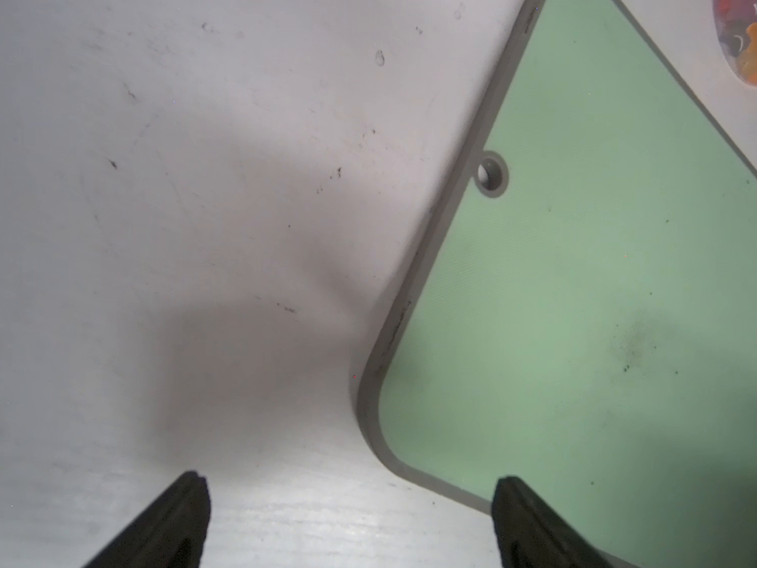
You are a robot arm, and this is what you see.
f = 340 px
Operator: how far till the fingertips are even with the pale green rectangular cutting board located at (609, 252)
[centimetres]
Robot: 10 centimetres
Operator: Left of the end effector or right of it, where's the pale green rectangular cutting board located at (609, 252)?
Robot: right
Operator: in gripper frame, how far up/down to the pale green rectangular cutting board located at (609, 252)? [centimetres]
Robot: 3 centimetres up
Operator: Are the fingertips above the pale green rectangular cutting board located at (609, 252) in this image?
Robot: no
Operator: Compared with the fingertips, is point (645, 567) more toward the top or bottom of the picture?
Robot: bottom
